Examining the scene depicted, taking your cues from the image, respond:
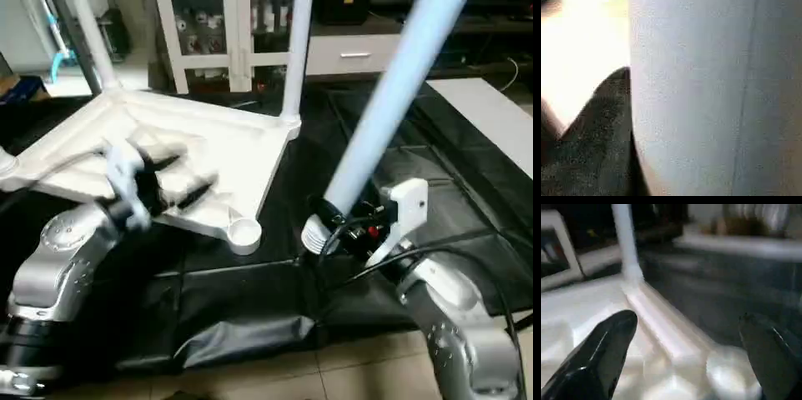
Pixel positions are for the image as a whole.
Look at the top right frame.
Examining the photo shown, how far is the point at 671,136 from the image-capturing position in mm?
64

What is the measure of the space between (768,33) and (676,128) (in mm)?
22

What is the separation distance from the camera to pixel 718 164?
0.06 m

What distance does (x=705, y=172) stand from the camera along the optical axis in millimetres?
64

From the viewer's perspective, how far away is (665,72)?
5.9 centimetres

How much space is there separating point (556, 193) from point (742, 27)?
3.6 cm

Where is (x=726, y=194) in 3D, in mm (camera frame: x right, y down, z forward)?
(9, 16, 66)

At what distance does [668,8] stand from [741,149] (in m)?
0.03

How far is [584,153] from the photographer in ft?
0.21

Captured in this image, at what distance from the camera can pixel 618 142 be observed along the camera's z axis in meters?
0.07

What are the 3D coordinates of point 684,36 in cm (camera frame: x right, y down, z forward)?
(0.2, -0.9, 5.4)

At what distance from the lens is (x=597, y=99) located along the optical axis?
0.08m

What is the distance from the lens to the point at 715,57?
5.4cm

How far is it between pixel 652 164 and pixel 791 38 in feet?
0.11

